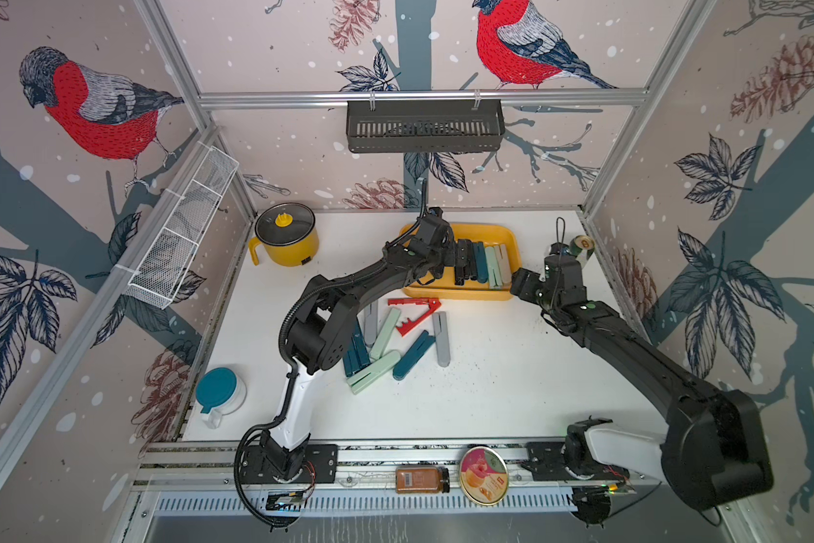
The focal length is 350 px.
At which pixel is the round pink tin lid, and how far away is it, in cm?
(483, 471), 70.6 cm
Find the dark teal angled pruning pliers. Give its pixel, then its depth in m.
(424, 344), 0.903 m
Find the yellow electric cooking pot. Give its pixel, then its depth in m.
(289, 237), 1.100 m
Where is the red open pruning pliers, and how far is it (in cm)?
(406, 327), 94.0 cm
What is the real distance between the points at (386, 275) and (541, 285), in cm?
35.3
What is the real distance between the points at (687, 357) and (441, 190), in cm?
80.1
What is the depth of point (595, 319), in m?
0.594
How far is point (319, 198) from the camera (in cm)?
124.4
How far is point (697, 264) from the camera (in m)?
0.777
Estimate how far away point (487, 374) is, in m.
0.872
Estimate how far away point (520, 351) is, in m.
0.900
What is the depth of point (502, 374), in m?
0.878
